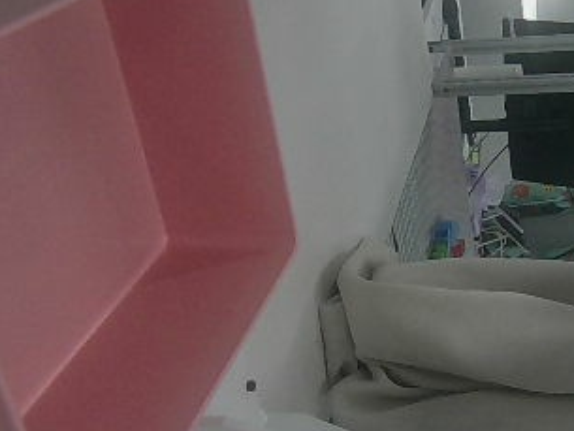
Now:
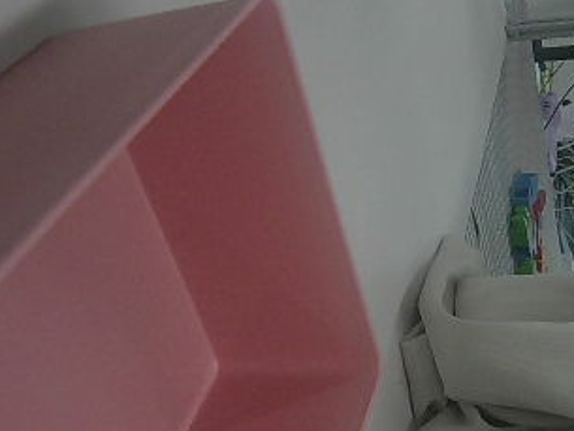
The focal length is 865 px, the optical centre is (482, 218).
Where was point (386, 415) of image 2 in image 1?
[302, 361]
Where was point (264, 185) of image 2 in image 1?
[216, 80]
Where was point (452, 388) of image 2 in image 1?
[362, 346]
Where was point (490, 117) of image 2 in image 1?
[413, 155]
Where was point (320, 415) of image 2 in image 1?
[247, 270]
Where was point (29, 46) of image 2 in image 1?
out of view
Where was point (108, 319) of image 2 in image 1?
[91, 163]
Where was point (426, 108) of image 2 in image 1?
[353, 121]
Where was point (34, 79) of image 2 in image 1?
out of view
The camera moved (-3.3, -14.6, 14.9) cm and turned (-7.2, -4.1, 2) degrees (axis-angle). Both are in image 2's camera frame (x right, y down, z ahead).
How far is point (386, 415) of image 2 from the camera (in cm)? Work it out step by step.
In image 1: (302, 361)
Lens distortion: small
Corrected for the turn = (302, 361) rotated by (7.2, 4.1, -2) degrees = (371, 255)
Parallax in y = 255 - 415 = -160 px
Pixels from centre = 255 - 218 = 37 px
Depth = (focal length * move down - pixels from centre * move ahead) / parallax = (865 * (-14.6) - 37 * 14.9) / (-160) = (-12629 - 551.3) / (-160) = -13180.3 / (-160) = 82.4 cm
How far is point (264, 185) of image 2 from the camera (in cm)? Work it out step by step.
In image 1: (216, 80)
Lens distortion: small
Corrected for the turn = (216, 80) rotated by (7.2, 4.1, -2) degrees = (270, -22)
Parallax in y = -22 - 185 = -207 px
Pixels from centre = -22 - 218 = -240 px
Depth = (focal length * move down - pixels from centre * move ahead) / parallax = (865 * (-14.6) - (-240) * 14.9) / (-207) = (-12629 - (-3576)) / (-207) = -9053 / (-207) = 43.7 cm
